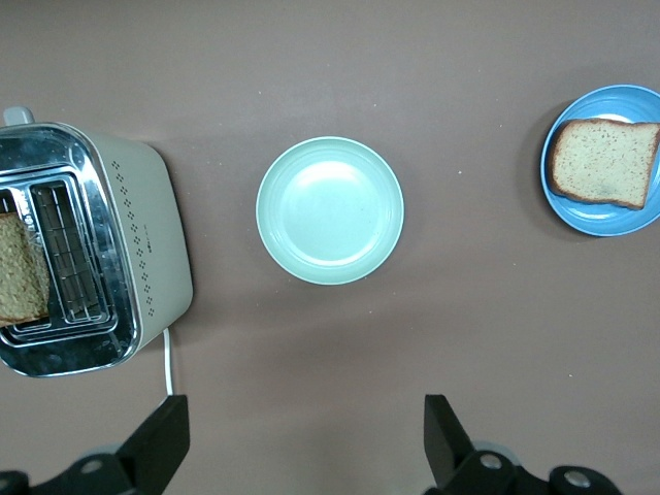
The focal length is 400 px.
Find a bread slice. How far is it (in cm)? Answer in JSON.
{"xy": [601, 157], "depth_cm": 53.1}
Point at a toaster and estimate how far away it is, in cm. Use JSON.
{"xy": [90, 193], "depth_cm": 37.8}
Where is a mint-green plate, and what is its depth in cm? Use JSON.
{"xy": [328, 198], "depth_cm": 55.5}
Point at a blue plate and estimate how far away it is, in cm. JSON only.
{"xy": [624, 102], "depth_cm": 53.7}
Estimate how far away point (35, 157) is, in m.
0.37
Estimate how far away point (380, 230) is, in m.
0.56
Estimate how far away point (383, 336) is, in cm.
59.4
